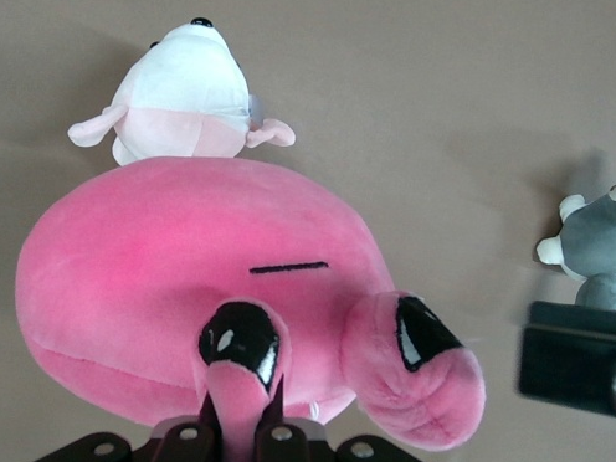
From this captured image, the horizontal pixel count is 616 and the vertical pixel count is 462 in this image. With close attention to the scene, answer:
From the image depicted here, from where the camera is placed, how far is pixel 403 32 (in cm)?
56.6

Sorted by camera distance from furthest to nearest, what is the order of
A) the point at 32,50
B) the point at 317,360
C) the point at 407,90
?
the point at 407,90, the point at 32,50, the point at 317,360

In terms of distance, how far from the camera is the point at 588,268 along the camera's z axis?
69.9 centimetres

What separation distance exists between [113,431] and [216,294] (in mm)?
427

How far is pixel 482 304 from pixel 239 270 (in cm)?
59.9

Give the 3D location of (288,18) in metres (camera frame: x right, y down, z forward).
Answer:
(-0.021, -0.224, 0.507)

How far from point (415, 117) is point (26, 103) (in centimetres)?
42.4

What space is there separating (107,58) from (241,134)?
0.618 feet

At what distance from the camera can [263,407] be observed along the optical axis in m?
0.13

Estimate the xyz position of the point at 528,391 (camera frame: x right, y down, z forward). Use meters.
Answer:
(0.095, 0.069, 0.212)

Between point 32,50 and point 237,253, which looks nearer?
point 237,253

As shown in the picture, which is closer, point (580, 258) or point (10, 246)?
point (10, 246)

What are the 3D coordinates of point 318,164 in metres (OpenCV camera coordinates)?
(0.011, -0.076, 0.554)

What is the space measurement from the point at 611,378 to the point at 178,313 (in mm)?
169

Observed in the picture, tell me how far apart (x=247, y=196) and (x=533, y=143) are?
604 millimetres

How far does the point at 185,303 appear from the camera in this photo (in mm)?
176

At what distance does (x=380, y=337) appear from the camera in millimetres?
170

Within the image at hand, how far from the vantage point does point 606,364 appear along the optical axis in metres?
0.19

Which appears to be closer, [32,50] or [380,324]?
[380,324]

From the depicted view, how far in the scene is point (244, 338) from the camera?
0.14m

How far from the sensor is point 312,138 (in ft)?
1.79

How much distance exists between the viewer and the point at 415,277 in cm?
64.4

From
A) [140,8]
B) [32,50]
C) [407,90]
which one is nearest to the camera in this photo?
[32,50]
